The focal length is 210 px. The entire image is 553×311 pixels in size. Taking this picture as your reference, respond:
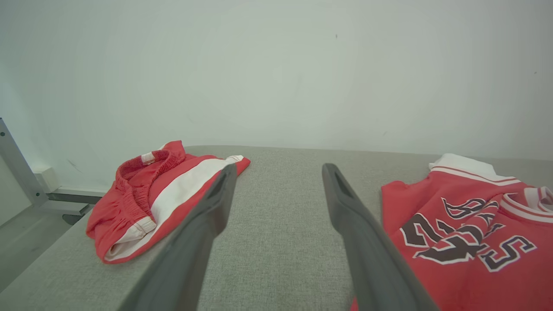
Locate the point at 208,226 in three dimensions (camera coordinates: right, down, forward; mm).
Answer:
(-26, 23, 77)

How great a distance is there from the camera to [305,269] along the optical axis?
8.32 inches

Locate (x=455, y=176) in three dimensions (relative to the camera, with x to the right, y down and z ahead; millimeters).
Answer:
(289, 18, 326)

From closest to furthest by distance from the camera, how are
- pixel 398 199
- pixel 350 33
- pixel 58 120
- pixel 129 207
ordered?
pixel 129 207 < pixel 398 199 < pixel 350 33 < pixel 58 120

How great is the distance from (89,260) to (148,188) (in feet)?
0.339

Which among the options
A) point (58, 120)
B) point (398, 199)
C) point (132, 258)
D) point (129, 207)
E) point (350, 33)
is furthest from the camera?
point (58, 120)

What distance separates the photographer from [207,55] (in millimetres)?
533

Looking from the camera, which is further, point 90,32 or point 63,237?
point 90,32

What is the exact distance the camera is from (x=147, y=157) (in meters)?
0.347

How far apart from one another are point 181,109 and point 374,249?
64.4 centimetres

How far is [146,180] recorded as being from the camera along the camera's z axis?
307mm

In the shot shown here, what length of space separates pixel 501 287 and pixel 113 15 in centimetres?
85.9

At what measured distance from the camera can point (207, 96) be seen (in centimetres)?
57.9

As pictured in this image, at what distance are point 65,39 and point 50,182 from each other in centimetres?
49.1

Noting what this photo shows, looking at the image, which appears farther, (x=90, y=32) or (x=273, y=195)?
(x=90, y=32)

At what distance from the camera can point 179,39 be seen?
20.47 inches

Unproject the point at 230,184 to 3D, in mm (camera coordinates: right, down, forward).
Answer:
(-22, 9, 95)

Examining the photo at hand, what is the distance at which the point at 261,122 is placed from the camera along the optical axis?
60.6cm

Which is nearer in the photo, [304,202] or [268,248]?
[268,248]

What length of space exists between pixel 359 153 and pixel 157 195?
390mm

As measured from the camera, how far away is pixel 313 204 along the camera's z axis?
0.949 feet

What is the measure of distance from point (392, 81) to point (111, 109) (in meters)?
0.807

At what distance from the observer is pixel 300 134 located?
61.7 cm
